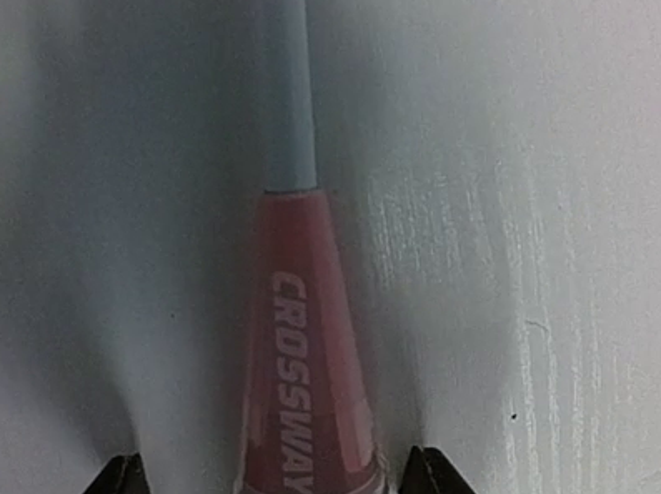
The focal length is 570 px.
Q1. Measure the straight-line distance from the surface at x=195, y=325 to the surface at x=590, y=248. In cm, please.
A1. 7 cm

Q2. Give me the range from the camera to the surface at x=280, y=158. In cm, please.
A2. 9 cm

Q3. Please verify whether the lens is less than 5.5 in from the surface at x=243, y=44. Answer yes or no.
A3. Yes

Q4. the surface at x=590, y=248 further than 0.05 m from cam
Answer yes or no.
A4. Yes

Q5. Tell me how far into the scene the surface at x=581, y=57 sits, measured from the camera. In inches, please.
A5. 3 in

